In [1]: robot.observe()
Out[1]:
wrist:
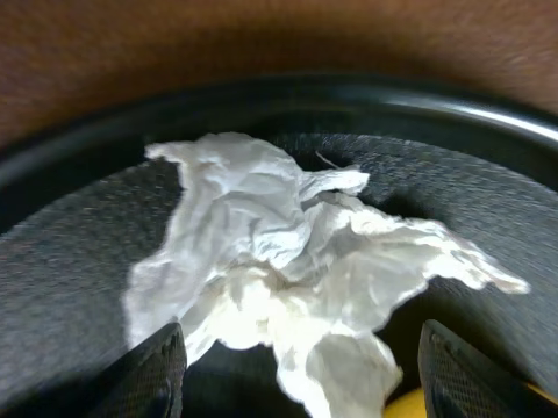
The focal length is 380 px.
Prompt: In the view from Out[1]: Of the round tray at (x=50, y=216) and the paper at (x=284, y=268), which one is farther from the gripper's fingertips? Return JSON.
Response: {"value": "round tray"}

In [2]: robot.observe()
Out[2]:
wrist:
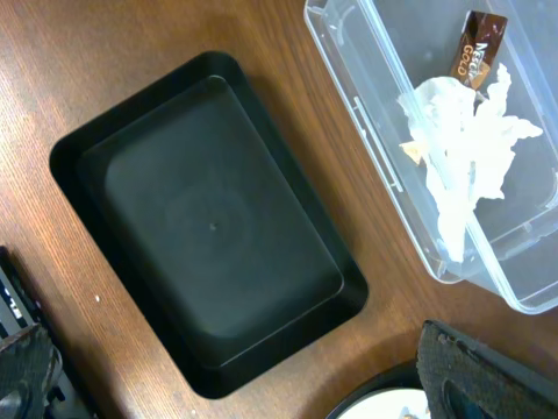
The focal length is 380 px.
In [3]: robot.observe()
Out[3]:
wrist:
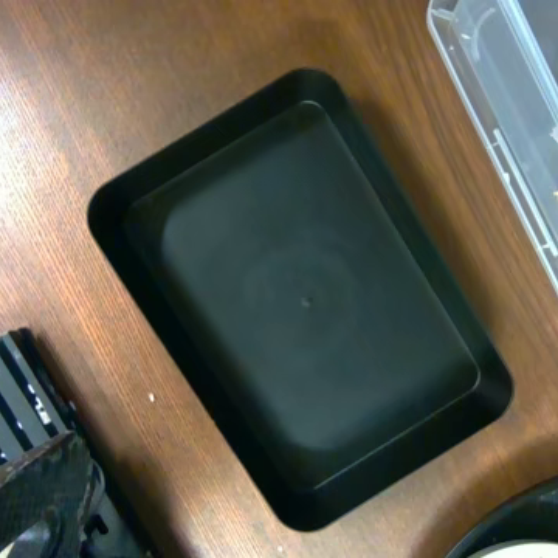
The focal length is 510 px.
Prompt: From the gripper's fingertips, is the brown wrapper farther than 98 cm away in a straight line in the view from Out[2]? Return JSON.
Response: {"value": false}

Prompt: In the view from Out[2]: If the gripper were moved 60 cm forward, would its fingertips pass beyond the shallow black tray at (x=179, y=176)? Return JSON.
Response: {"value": true}

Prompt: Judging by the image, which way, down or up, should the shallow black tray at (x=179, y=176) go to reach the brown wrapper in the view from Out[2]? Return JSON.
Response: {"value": "up"}

